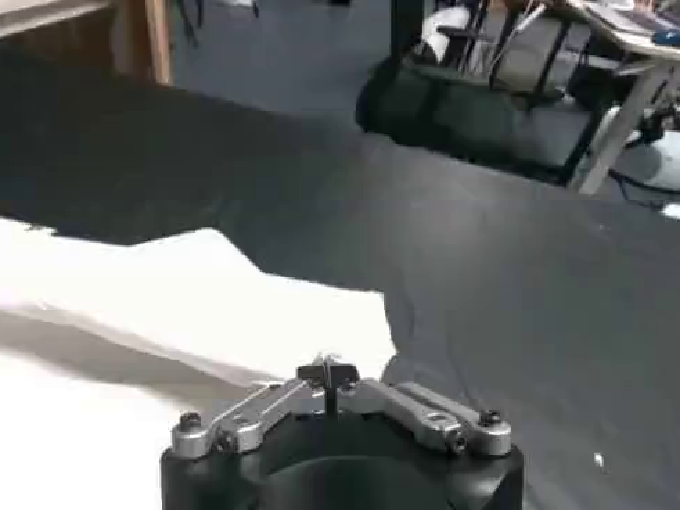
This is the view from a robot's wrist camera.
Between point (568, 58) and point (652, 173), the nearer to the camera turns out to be point (652, 173).
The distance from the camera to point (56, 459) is 212 mm.
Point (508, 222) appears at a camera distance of 464 mm.
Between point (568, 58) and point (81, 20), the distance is 3750 mm.
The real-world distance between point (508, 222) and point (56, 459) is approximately 421 mm.
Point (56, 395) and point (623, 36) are 1647 mm apart.
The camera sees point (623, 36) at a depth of 1364 mm.
